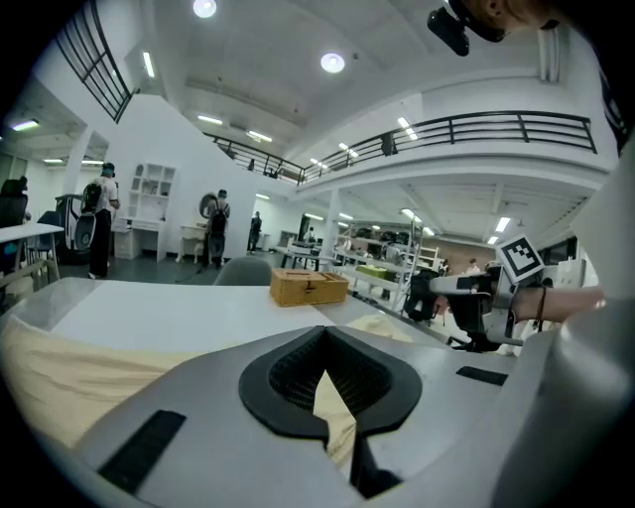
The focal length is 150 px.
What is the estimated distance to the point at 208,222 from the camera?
2388mm

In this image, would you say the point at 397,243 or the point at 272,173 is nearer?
the point at 397,243

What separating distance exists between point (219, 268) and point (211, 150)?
269.8cm

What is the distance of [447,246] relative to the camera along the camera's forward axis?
541.2cm

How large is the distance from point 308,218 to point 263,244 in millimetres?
2383

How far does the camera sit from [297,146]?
6.347 metres

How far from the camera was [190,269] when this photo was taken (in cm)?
220.3

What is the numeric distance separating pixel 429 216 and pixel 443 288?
16.903 feet

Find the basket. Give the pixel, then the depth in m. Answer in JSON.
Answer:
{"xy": [310, 287], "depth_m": 0.508}

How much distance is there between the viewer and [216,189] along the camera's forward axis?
9.463ft

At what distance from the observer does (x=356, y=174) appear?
3.203 meters

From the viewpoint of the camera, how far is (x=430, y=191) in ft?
9.897

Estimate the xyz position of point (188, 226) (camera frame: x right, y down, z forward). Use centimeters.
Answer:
(-270.0, -51.2, 239.5)

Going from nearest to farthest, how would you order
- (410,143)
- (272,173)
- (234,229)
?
1. (410,143)
2. (234,229)
3. (272,173)

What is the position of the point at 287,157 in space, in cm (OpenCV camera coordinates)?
(-190.8, -509.2, 715.1)

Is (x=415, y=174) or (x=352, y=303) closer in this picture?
(x=352, y=303)

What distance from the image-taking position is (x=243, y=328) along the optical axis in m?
0.317

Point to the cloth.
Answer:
[60,367]

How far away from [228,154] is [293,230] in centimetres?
410.0
